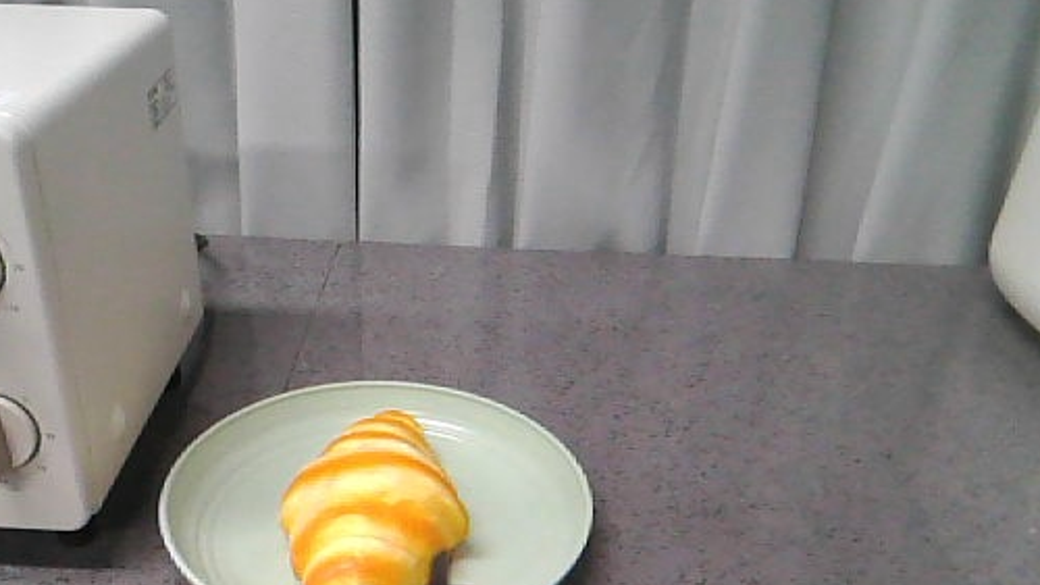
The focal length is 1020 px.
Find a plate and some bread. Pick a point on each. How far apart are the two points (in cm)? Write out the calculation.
Plate: at (525, 492), depth: about 50.1 cm
Bread: at (373, 511), depth: about 42.9 cm
Gap in the image plane: about 7.2 cm
Depth gap = 50.1 - 42.9 = 7.2 cm
Total distance = sqrt(gap in the image plane^2 + depth gap^2) = sqrt(7.2^2 + 7.2^2) = 10.2 cm
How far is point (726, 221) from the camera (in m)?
0.773
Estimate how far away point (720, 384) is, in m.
0.618
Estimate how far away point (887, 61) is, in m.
0.715
